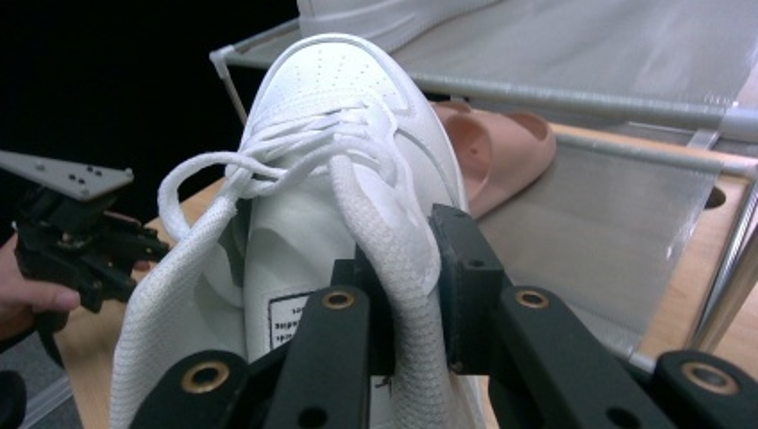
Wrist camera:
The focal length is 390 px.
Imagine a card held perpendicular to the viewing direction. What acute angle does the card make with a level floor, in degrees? 51°
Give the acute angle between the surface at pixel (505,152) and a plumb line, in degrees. 28°
